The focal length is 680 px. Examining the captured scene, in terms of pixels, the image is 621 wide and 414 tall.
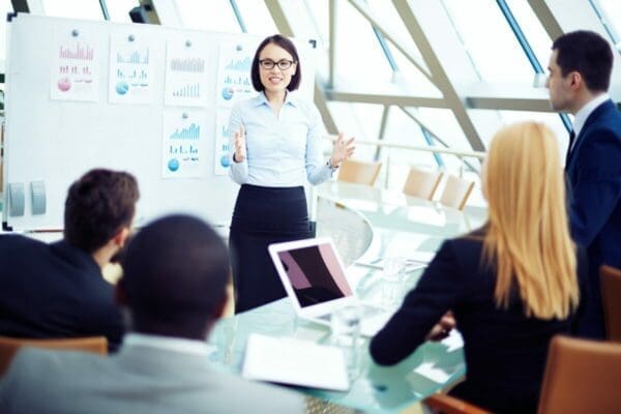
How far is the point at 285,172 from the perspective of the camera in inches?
131

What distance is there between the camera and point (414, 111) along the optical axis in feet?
32.6

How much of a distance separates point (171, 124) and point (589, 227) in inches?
89.0

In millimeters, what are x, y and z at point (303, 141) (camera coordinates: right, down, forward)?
(-33, -326, 3393)

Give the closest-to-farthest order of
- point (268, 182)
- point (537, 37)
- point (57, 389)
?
point (57, 389)
point (268, 182)
point (537, 37)

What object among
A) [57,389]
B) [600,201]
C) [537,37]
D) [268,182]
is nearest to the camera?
[57,389]

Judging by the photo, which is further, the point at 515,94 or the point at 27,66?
the point at 515,94

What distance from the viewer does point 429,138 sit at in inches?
444

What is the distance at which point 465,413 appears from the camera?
5.83 ft

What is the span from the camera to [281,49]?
3191 mm

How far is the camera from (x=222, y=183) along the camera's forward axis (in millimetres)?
3955

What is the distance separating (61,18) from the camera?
11.0 ft

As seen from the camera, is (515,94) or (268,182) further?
(515,94)

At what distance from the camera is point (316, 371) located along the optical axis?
1782 millimetres

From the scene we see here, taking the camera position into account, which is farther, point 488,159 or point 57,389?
point 488,159

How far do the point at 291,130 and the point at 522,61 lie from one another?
19.1ft

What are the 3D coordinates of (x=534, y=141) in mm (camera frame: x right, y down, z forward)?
(550, -161, 1679)

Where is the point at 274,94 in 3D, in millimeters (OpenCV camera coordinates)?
(-175, -550, 3346)

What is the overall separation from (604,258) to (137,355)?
79.2 inches

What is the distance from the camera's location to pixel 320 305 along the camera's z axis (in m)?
2.33

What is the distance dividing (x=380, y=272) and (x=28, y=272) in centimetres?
165

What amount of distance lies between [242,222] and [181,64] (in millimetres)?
999

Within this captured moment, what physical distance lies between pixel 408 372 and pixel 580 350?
57cm
